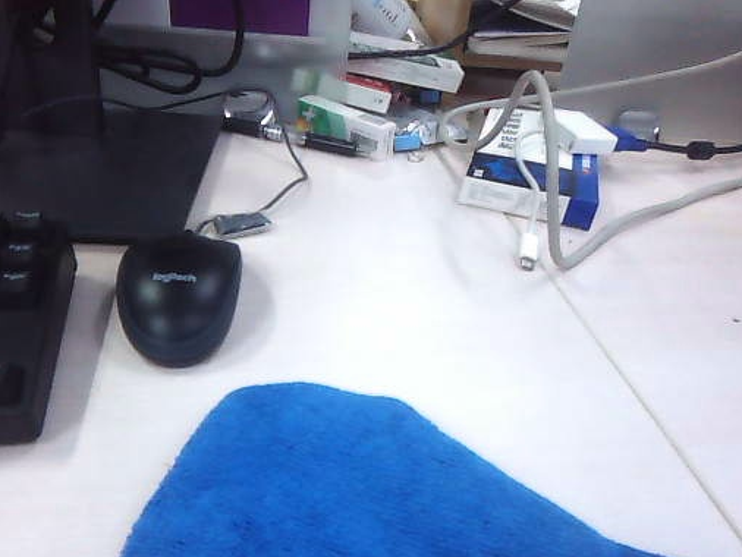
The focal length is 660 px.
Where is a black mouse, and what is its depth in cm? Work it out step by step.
Position in the image: (176, 280)
Edges: (117, 283), (233, 312)
Apparent size = sqrt((233 - 117)^2 + (312 - 283)^2) = 120 px
True size ≈ 5.8 cm
Distance = focal length * true size / apparent size = 660 * 5.8 / 120 = 31.9 cm
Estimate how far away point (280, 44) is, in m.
0.558
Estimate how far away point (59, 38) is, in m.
0.468
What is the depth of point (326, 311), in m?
0.374
